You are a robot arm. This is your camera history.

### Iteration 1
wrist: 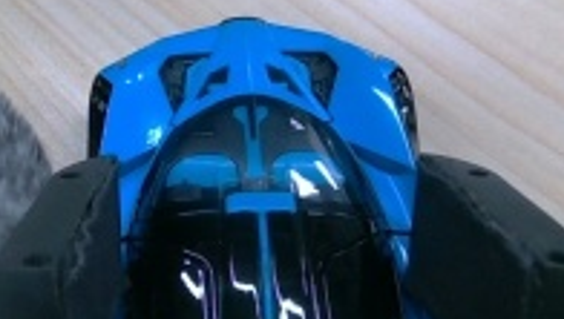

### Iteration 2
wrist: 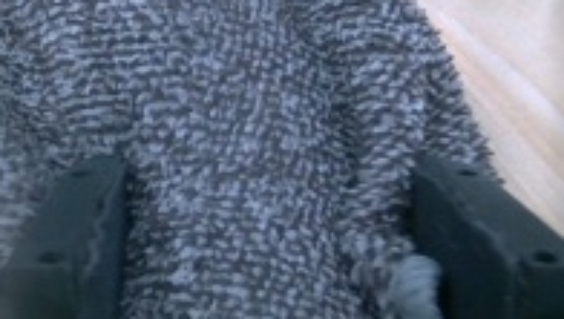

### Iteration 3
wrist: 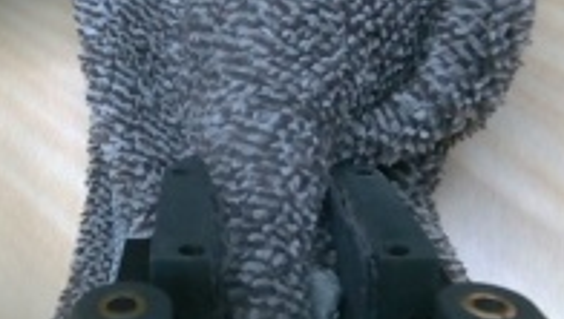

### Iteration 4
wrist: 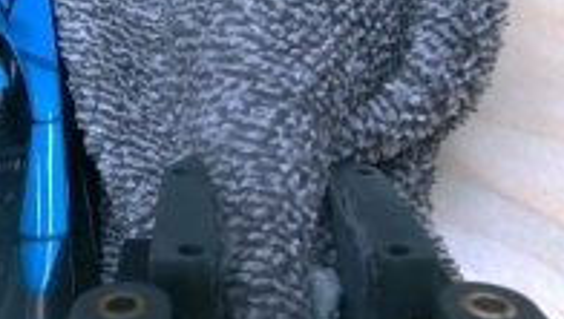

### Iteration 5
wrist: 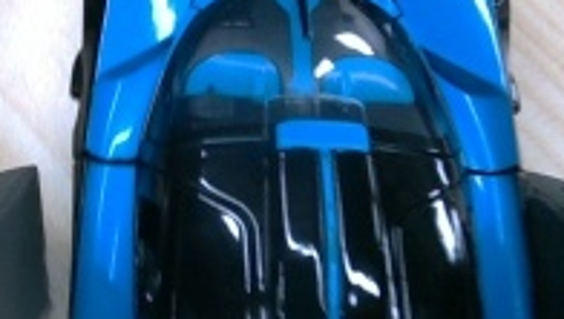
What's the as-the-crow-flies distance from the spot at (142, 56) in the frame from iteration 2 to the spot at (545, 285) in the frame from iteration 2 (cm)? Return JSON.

{"answer_cm": 7.2}

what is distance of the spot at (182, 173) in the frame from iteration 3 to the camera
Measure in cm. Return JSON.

{"answer_cm": 8.8}

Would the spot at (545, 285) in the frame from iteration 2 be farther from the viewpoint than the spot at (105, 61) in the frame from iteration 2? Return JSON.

{"answer": false}

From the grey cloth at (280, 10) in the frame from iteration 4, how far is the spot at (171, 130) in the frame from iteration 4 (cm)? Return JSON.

{"answer_cm": 2.4}

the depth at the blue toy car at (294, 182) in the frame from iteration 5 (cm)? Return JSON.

{"answer_cm": 7.0}

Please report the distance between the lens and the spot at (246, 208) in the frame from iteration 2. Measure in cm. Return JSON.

{"answer_cm": 9.3}

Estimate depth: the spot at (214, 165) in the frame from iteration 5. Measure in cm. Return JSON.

{"answer_cm": 7.3}

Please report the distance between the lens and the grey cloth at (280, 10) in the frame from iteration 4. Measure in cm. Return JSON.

{"answer_cm": 8.9}

